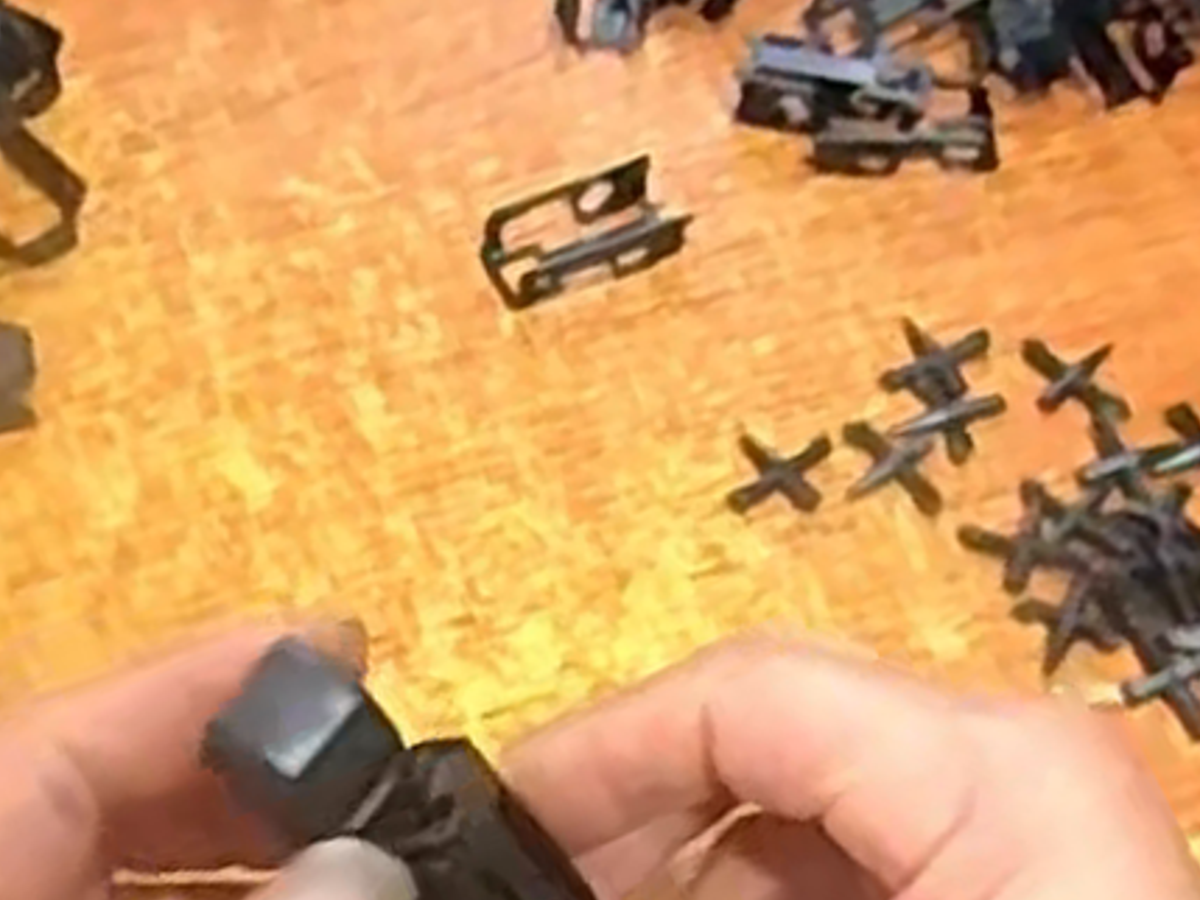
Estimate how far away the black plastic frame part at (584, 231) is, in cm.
42.9
